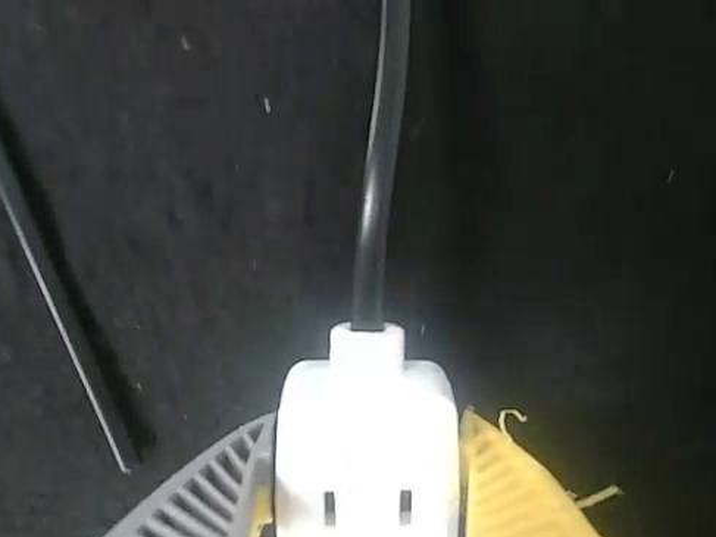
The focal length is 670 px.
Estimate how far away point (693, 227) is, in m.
0.14
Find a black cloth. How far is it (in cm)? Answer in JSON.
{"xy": [624, 258], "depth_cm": 14.6}
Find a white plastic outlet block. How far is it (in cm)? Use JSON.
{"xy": [368, 499], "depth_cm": 11.6}
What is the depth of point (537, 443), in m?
0.16
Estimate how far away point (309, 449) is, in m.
0.11
